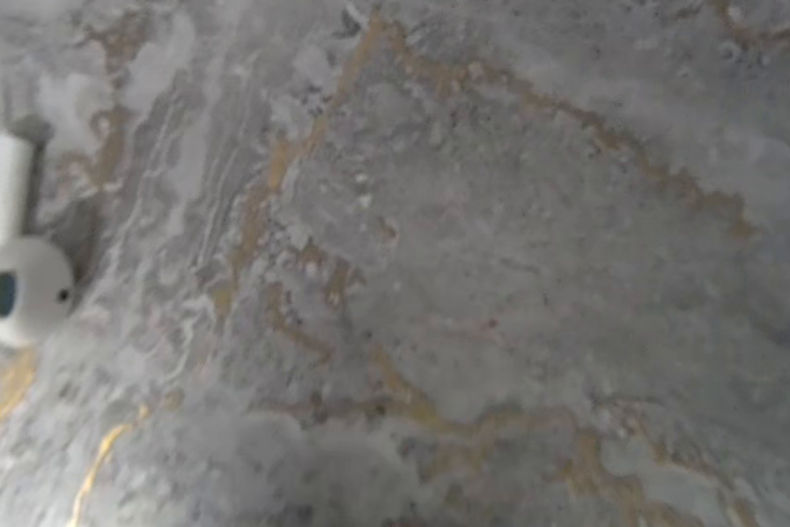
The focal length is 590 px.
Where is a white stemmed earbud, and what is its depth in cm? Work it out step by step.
Pixel: (27, 281)
Edge pixels: (26, 140), (26, 346)
Size in the image = 346 - 140 = 206 px
Real size: about 3.2 cm
Distance = focal length * real size / size in the image = 590 * 3.2 / 206 = 9.2 cm
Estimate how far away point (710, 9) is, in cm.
10.4
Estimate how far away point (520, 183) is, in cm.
10.3
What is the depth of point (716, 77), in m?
0.10
